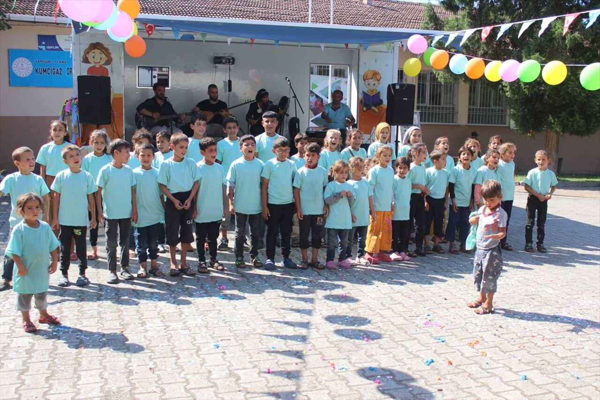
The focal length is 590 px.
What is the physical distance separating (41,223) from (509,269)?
5.32 metres

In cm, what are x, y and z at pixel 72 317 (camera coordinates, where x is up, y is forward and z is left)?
(-102, 512, 198)

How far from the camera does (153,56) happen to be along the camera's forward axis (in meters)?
12.5

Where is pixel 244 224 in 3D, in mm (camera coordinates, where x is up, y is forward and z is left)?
(-286, 6898, 646)

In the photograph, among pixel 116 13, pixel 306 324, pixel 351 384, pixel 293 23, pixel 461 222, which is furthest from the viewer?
pixel 293 23

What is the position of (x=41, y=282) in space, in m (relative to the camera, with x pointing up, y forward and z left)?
(-0.66, 4.72, 2.07)

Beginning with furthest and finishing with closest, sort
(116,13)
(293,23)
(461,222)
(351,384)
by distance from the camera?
(293,23), (461,222), (116,13), (351,384)

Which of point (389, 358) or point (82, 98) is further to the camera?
point (82, 98)

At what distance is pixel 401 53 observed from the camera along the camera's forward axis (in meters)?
19.7

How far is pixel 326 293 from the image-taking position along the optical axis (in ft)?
19.7

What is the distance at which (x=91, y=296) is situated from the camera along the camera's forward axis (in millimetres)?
5711

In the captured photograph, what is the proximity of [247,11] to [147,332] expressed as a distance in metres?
17.3

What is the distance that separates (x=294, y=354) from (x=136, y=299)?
1.93 m

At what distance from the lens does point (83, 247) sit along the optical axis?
6.05m

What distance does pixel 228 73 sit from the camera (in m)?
13.3

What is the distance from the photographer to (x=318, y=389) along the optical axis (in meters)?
3.93

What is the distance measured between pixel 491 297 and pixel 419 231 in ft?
7.77

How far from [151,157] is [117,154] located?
0.38 m

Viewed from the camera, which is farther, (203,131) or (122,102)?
(122,102)

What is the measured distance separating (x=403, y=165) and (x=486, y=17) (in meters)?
12.8

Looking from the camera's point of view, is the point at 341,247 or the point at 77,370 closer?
the point at 77,370

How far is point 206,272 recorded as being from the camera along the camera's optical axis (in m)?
6.59

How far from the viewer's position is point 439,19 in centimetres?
1938
